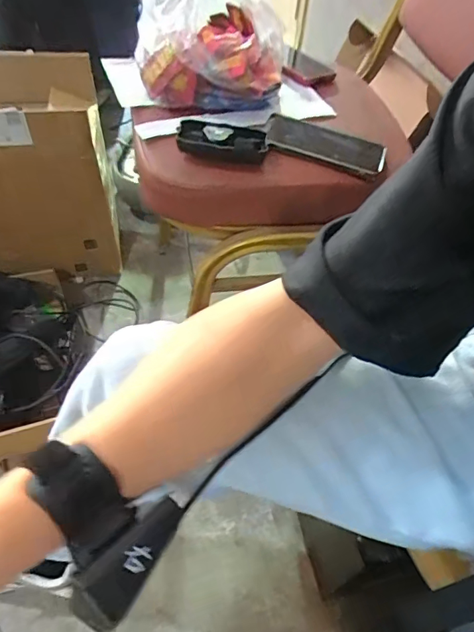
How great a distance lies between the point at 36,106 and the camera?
902 mm

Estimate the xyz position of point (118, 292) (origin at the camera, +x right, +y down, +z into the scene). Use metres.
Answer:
(-0.279, -0.055, 1.104)

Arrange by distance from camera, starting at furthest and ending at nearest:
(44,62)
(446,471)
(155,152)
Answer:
(44,62), (155,152), (446,471)

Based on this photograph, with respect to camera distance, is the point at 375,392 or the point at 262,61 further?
the point at 262,61

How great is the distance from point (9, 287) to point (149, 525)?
31.44 inches

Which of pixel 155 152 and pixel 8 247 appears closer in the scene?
pixel 155 152

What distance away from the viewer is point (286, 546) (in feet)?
2.41

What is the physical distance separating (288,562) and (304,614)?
75 millimetres

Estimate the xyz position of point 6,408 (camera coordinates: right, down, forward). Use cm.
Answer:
(-37.6, 15.3, 75.6)

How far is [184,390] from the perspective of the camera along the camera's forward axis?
0.896ft

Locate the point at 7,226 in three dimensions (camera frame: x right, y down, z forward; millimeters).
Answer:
(-433, -168, 890)

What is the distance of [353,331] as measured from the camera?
0.903ft

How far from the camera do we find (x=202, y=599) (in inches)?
26.90

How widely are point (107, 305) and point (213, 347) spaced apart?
0.75 metres

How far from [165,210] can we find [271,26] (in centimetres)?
24.9

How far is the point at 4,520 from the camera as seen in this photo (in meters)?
0.21

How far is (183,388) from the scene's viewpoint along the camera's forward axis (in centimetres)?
27.3

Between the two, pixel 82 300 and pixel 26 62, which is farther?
pixel 82 300

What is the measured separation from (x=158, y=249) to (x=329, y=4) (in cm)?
64.1

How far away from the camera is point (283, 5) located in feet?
3.14

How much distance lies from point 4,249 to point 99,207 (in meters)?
0.20

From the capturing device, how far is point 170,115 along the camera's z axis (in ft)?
2.00

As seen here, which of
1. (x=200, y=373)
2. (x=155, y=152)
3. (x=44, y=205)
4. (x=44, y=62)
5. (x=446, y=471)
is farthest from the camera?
(x=44, y=205)
